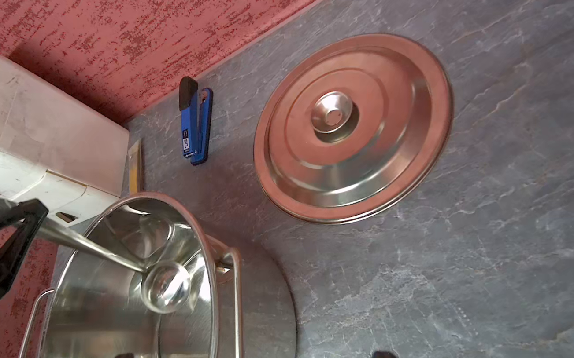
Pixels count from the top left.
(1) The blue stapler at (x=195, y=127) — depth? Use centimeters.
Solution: Approximately 52.6 centimeters.
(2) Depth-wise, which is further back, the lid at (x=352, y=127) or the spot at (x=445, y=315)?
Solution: I think the lid at (x=352, y=127).
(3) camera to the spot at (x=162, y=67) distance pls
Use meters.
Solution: Looks like 0.641 meters.
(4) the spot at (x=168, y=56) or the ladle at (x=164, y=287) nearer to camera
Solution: Closer: the ladle at (x=164, y=287)
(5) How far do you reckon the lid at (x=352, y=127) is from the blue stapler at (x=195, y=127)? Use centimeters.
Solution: Approximately 28.1 centimeters.
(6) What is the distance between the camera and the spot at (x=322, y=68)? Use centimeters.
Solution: The camera is 46.6 centimeters from the spot at (x=322, y=68).
